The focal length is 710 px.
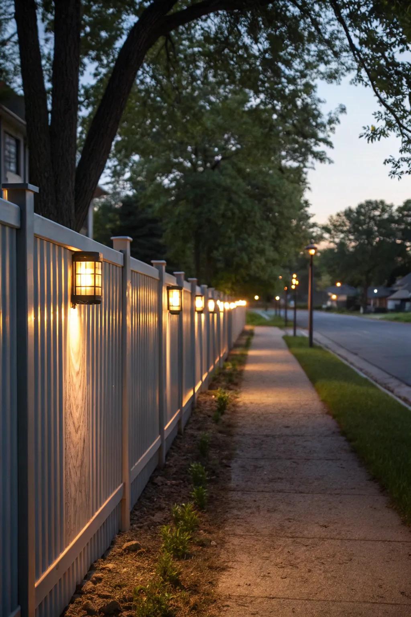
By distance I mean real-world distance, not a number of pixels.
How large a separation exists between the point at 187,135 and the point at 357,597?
13.7 m

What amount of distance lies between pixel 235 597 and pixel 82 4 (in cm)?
1156

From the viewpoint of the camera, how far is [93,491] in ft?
15.3

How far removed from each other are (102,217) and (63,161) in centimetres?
5368

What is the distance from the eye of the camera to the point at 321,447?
29.5ft

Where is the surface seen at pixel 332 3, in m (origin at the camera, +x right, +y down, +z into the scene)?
(1.82, -4.35, 10.16)

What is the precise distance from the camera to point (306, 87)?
47.6ft

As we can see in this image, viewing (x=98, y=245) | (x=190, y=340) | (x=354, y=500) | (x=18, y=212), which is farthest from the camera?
(x=190, y=340)

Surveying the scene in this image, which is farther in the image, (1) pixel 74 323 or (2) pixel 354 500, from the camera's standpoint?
(2) pixel 354 500

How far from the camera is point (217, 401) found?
12477mm

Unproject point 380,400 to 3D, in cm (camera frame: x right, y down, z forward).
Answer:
(309, 162, 1257)

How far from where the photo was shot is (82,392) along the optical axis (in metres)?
4.36

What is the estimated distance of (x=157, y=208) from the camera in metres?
29.5

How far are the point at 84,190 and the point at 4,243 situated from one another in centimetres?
743

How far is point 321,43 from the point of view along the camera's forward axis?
41.2 feet

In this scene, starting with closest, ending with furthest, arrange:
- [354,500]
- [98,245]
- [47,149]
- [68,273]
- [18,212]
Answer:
[18,212] → [68,273] → [98,245] → [354,500] → [47,149]

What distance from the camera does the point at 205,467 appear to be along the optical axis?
794cm

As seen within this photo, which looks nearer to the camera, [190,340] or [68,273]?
[68,273]

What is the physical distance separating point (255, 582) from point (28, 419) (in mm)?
2273

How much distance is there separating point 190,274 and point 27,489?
38.4 m

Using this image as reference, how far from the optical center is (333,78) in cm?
1455

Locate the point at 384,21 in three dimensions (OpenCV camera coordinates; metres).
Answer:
(2.49, -3.98, 9.89)

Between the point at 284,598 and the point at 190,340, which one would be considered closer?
the point at 284,598
